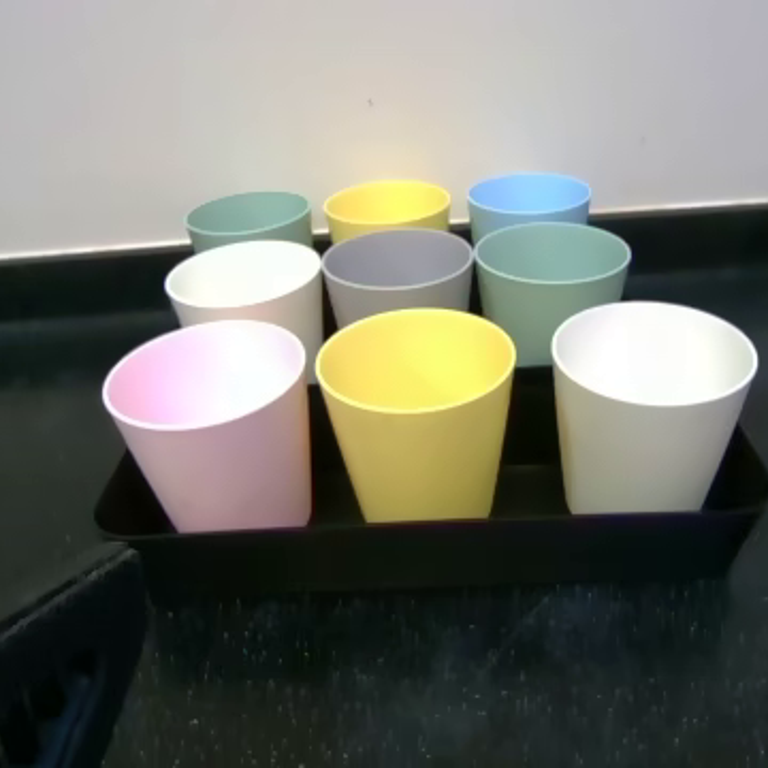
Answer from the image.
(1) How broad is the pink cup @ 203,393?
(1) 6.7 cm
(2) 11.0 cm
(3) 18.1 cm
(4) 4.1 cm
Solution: 1
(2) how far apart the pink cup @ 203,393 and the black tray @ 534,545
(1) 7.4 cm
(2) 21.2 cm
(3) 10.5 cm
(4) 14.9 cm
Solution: 4
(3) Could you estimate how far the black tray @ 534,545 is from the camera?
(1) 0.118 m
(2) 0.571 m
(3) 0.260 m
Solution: 3
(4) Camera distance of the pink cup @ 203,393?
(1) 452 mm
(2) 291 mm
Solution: 2
